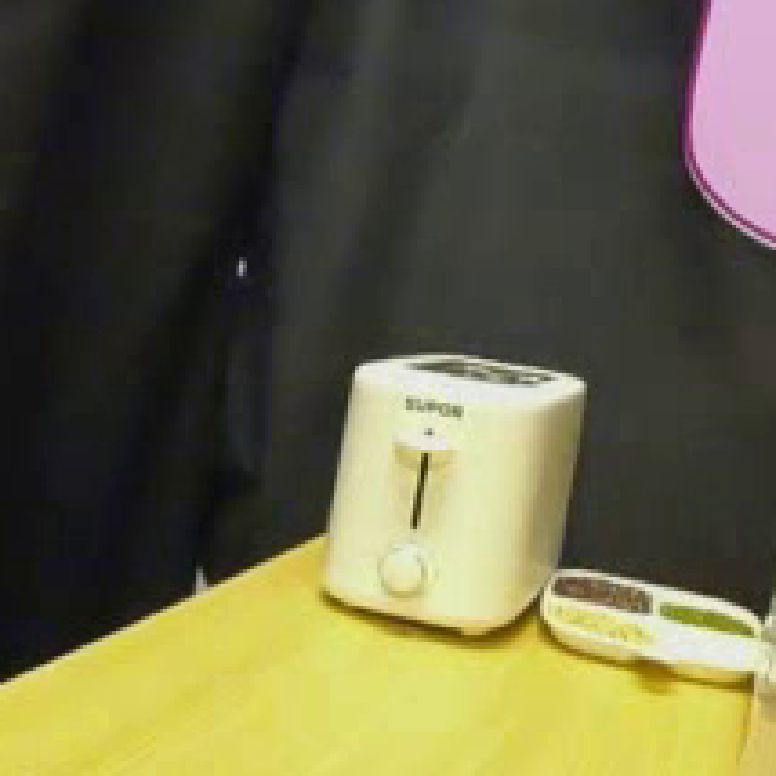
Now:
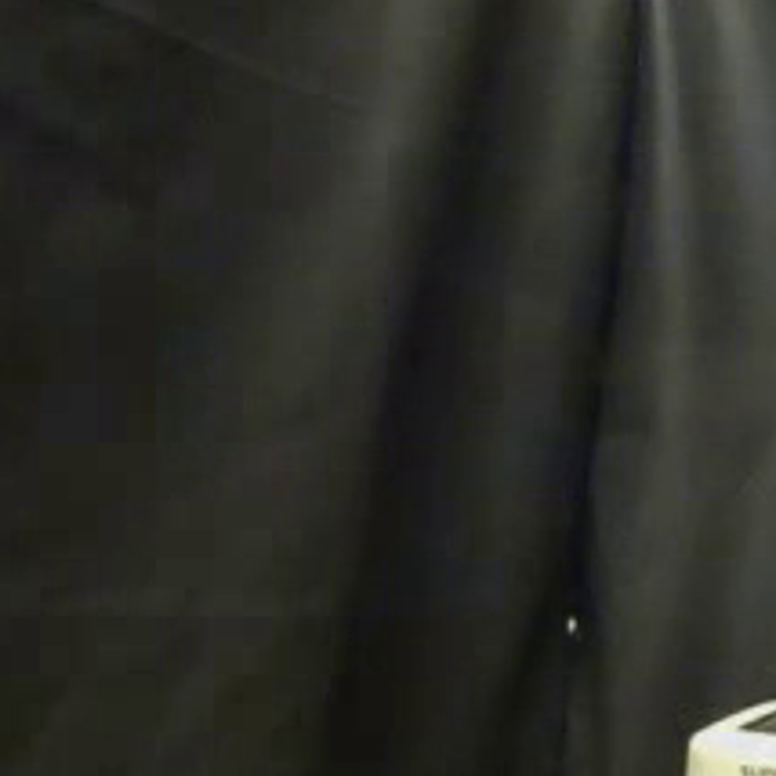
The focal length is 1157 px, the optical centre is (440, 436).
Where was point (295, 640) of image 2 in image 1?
out of view
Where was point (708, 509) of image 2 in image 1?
[388, 172]
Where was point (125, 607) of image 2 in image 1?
out of view
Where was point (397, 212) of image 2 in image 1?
out of view
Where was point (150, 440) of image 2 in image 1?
out of view
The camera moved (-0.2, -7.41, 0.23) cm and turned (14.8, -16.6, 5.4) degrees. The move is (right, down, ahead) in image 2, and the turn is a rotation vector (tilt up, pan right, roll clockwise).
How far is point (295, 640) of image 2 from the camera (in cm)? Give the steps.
Same point in image 1: out of view, so can't triangulate
Depth ≈ 66.9 cm
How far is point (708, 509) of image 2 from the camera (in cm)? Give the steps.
Same point in image 1: (388, 172)
Lens distortion: too large to triangulate
Depth ≈ 87.2 cm
